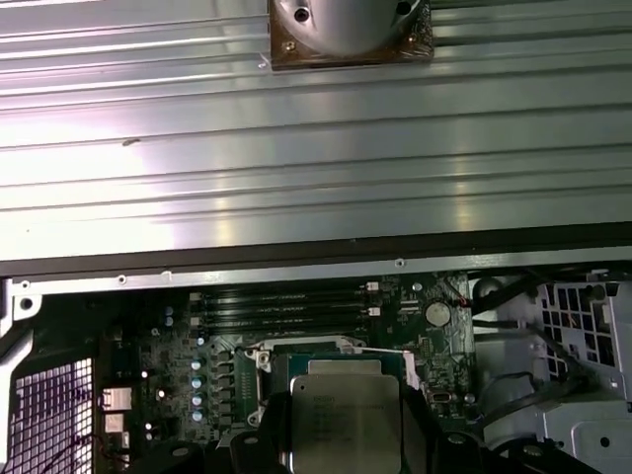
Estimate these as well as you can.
By my estimate, the cpu at (344, 424) is 149 mm from the camera.
Looking at pixel (598, 272) and pixel (119, 256), the camera sits closer to pixel (119, 256).
Straight-line distance, pixel (598, 272) to the cpu at (344, 424): 237 mm.
